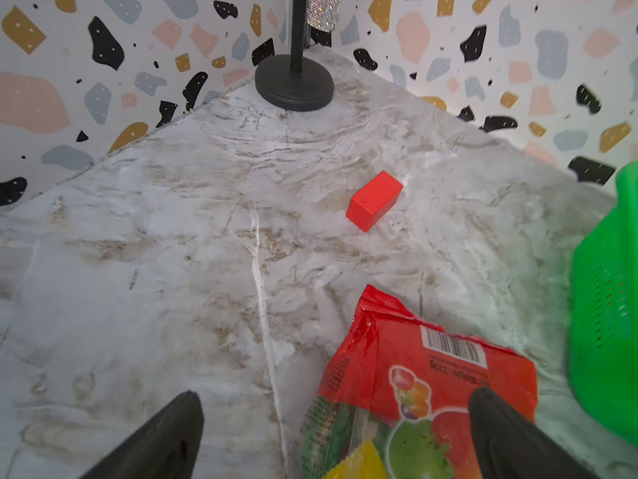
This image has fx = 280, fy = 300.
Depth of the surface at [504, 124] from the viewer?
41.8 centimetres, roughly.
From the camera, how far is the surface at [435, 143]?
The surface at [435, 143] sits about 38.5 centimetres away.
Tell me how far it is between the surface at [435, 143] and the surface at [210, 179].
Around 29.8 centimetres, point to point.
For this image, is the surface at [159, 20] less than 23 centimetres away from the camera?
no
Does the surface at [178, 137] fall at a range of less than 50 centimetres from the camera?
yes
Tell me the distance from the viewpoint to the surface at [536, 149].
Depth: 41.5 centimetres.
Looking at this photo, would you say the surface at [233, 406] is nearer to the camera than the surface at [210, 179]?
yes
